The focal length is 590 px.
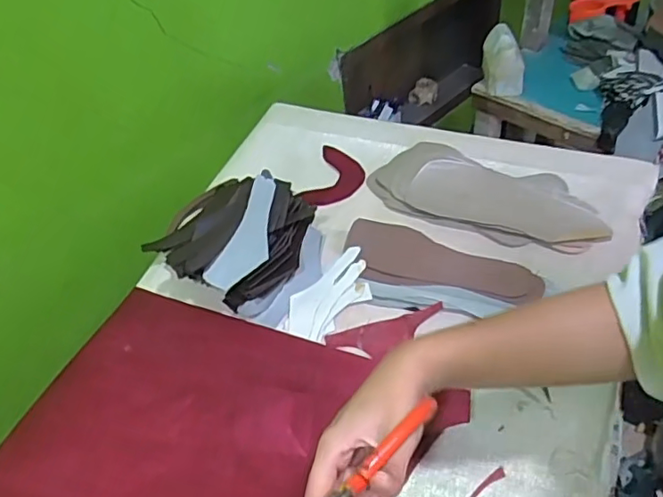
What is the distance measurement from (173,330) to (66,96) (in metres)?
0.503

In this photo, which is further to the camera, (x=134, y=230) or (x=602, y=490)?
(x=134, y=230)

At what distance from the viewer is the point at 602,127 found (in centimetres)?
105.4

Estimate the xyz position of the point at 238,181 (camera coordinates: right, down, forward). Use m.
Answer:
(-0.138, -0.100, 0.884)

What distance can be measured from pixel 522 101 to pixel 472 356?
33.24 inches

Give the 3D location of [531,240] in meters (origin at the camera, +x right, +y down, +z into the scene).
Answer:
(0.256, -0.010, 0.749)

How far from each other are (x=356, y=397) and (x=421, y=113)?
1473 millimetres

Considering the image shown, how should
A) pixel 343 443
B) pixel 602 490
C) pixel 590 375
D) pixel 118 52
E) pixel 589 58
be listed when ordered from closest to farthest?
1. pixel 343 443
2. pixel 590 375
3. pixel 602 490
4. pixel 118 52
5. pixel 589 58

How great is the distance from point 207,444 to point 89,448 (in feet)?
0.411

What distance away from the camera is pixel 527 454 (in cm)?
58.2

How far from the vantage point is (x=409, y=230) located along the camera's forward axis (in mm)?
788

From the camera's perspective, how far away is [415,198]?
0.805 meters

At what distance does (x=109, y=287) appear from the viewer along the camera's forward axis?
118.3 centimetres

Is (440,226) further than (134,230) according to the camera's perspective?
No

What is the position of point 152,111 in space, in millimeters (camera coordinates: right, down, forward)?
(-315, -242, 1059)

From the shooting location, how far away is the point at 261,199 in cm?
73.5

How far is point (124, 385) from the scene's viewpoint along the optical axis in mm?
667

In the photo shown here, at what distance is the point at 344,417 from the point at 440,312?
32.2cm

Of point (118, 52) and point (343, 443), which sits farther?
point (118, 52)

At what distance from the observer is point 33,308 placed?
3.673ft

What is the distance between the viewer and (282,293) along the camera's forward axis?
72.9cm

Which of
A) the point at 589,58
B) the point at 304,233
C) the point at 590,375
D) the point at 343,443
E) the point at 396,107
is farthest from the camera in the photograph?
the point at 396,107

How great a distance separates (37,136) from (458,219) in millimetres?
709
